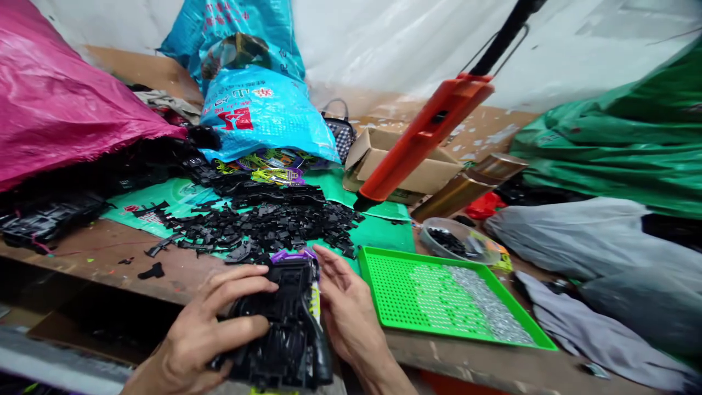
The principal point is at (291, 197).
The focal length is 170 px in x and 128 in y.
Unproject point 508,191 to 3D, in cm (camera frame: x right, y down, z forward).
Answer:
(80.9, -3.0, 63.9)

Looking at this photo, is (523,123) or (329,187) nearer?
(329,187)

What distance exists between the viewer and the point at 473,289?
317mm

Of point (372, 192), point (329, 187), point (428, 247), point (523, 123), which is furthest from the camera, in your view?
point (523, 123)

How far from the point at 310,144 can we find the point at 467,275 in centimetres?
52.3

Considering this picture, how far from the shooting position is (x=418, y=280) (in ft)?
1.041

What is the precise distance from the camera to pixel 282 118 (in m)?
0.495

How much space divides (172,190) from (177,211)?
0.383ft

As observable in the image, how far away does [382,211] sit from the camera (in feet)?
1.568

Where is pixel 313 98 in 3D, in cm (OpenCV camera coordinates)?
(8.1, -51.0, 66.7)

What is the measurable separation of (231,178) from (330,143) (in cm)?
33.6

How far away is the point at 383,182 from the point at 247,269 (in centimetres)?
21.0

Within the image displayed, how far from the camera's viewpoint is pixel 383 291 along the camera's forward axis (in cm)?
28.9

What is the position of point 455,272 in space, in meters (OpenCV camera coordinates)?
(0.326, 0.200, 0.342)

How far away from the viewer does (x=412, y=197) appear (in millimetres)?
511

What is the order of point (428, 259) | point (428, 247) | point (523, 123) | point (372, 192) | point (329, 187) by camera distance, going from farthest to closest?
point (523, 123) > point (329, 187) > point (428, 247) > point (428, 259) > point (372, 192)

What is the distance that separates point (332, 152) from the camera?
0.523m

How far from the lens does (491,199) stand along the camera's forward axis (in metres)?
0.588

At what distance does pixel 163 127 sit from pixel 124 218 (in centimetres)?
26.5

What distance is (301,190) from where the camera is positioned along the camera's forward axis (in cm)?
48.1

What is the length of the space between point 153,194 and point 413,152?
54.6cm

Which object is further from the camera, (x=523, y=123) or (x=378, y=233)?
(x=523, y=123)

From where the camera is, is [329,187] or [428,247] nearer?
[428,247]
